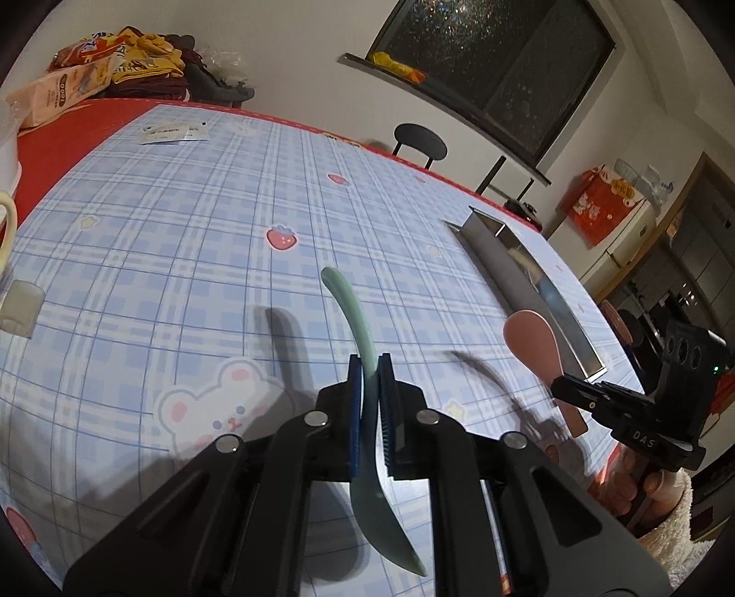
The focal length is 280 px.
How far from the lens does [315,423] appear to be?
7.4 centimetres

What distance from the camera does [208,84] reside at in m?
0.564

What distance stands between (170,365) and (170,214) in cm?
12.5

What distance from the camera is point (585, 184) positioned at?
4.978 ft

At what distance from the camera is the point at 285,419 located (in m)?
0.122

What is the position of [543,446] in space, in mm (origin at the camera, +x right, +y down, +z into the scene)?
(148, 128, 178)

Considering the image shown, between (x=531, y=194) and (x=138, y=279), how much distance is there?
2121 mm

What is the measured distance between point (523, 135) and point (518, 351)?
188.9 centimetres

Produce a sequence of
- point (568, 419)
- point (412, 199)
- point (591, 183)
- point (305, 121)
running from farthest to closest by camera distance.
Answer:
1. point (591, 183)
2. point (305, 121)
3. point (412, 199)
4. point (568, 419)

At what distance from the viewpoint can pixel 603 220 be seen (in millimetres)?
1394

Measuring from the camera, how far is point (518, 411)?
19.6 cm

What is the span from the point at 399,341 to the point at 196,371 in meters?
0.130

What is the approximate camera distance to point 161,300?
0.420 ft

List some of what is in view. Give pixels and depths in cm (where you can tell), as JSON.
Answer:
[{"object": "paper packet", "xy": [172, 134], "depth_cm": 23.8}, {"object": "mint green spoon", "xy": [356, 322]}]

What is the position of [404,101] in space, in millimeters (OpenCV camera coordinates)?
(170, -879, 1064)

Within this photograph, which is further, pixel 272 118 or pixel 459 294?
pixel 272 118

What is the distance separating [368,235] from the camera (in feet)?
0.881

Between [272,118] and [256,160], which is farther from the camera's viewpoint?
[272,118]
